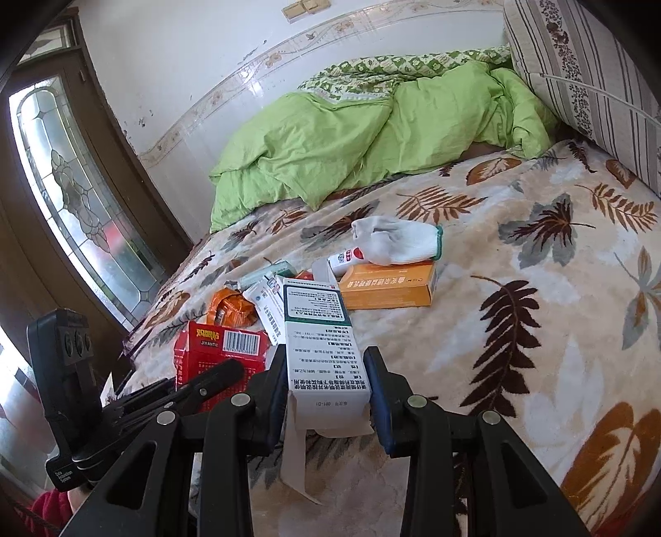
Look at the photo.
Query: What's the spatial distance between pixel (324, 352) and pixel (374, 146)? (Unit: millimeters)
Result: 593 millimeters
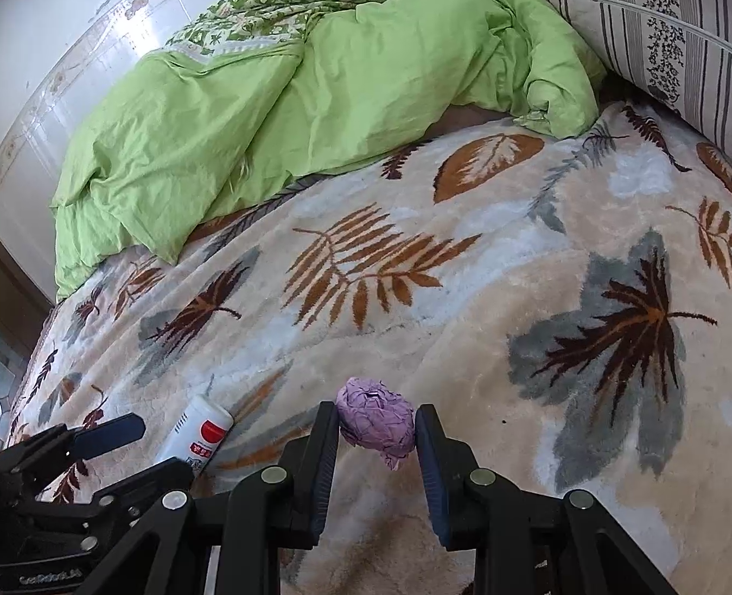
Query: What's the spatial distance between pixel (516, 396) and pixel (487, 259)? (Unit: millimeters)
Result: 92 millimeters
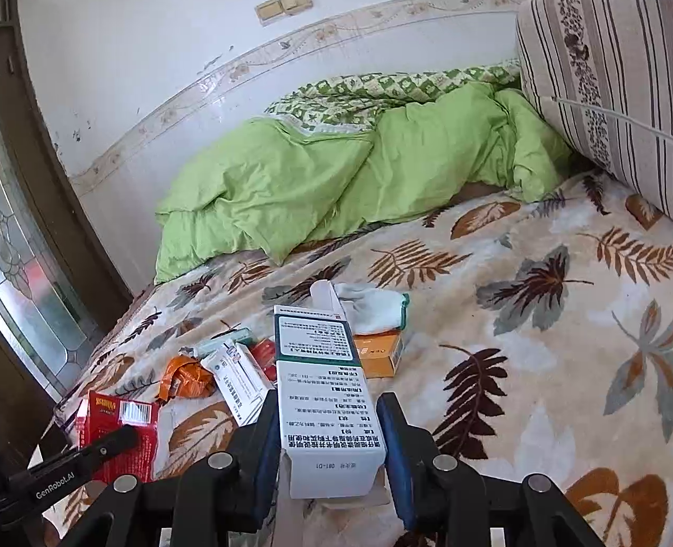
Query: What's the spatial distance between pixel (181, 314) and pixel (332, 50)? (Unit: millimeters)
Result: 859 millimeters
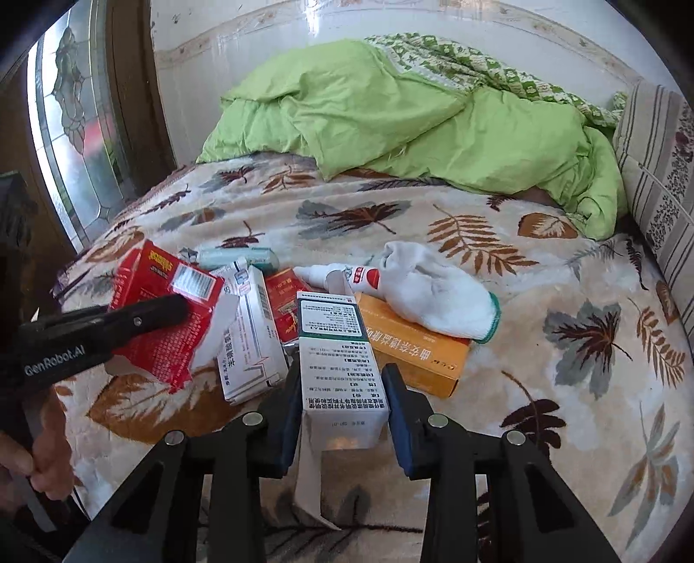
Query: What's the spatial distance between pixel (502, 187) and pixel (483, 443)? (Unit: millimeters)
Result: 513 millimeters
